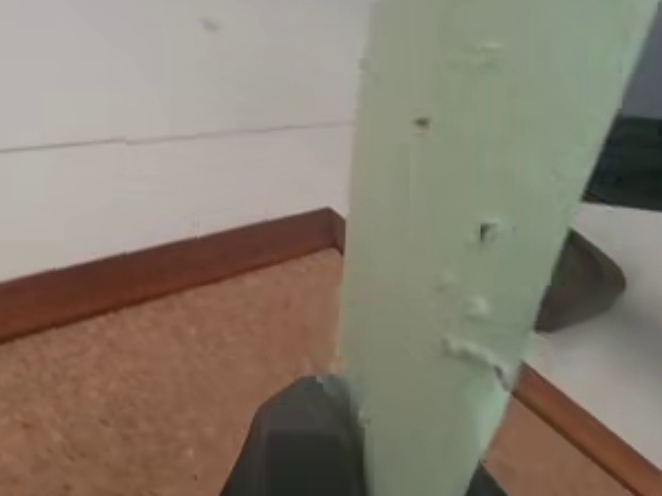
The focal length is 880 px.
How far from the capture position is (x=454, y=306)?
6.7 centimetres

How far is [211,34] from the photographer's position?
48.8 centimetres

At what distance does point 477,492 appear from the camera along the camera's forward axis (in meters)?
0.071

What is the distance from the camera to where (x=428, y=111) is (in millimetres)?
75

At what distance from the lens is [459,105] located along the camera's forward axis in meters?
0.071

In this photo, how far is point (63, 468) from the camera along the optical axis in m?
0.173

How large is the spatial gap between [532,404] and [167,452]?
127 millimetres

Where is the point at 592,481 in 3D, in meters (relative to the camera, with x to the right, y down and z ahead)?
(0.074, 0.067, 0.249)

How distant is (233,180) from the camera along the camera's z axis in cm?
34.9

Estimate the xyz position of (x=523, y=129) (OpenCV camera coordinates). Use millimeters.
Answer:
(14, -8, 66)

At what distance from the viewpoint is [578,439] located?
262 millimetres

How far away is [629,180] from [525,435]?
0.121 metres

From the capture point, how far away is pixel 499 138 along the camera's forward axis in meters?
0.067

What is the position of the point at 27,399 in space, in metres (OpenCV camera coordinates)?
(-0.066, 0.033, 0.185)

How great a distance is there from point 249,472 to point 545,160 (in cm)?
3.4

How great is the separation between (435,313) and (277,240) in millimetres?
225
